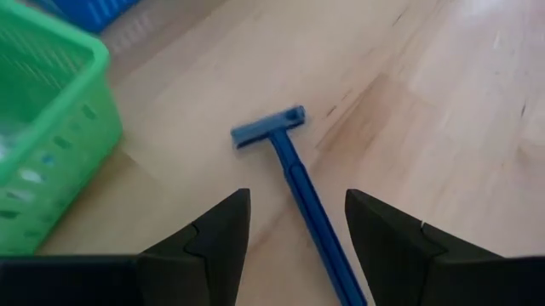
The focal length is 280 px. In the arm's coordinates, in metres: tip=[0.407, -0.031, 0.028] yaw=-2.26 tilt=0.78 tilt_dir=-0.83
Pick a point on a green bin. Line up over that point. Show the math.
Green bin: at (51, 127)
Spot straight below the gripper: (286, 218)
Error right in the picture ≈ -0.084 m
Error up in the picture ≈ 0.016 m
Picture right, in the arm's axes = (cos(yaw), sin(yaw)) = (cos(-2.26), sin(-2.26)) = (-0.636, -0.772)
Picture up, in the arm's axes = (-sin(yaw), cos(yaw)) = (0.772, -0.636)
Move = error right · picture right + error up · picture up = -0.084 · (-0.636, -0.772) + 0.016 · (0.772, -0.636) = (0.066, 0.055) m
Target = tip + move = (0.407, -0.031) + (0.066, 0.055) = (0.473, 0.024) m
Distance to move = √(0.066² + 0.055²) = 0.086 m
Already lined up (within 0.02 m)? 0.086 ≥ 0.02, so no
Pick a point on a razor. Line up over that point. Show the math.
Razor: at (294, 182)
Spot straight below the gripper: (286, 218)
Error right in the picture ≈ 0.001 m
Error up in the picture ≈ 0.013 m
Picture right, in the arm's axes = (cos(yaw), sin(yaw)) = (cos(-2.26), sin(-2.26)) = (-0.636, -0.772)
Picture up, in the arm's axes = (-sin(yaw), cos(yaw)) = (0.772, -0.636)
Move = error right · picture right + error up · picture up = 0.001 · (-0.636, -0.772) + 0.013 · (0.772, -0.636) = (0.009, -0.009) m
Target = tip + move = (0.407, -0.031) + (0.009, -0.009) = (0.416, -0.040) m
Distance to move = √(0.009² + (-0.009)²) = 0.013 m
Already lined up (within 0.02 m)? 0.013 < 0.02, so yes
